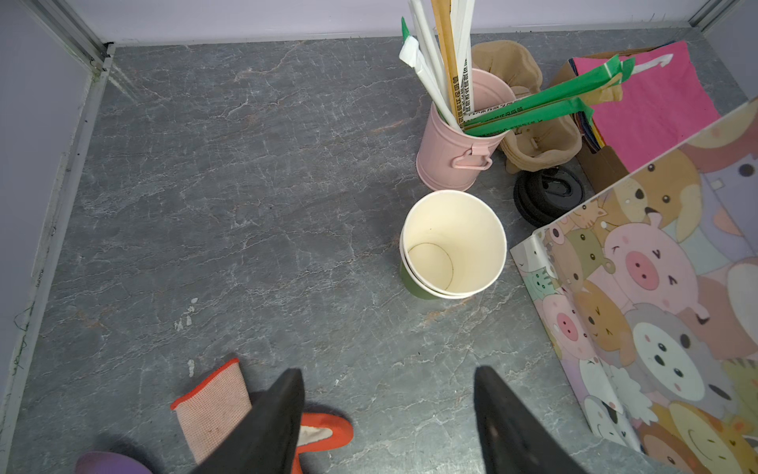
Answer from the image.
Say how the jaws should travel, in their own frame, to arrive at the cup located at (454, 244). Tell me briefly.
You'd move 83mm right, 60mm down and 205mm forward.
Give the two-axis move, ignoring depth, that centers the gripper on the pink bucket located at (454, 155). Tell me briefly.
83mm right and 25mm up, then it's aligned.
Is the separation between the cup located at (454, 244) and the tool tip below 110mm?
No.
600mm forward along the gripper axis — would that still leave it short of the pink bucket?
No.
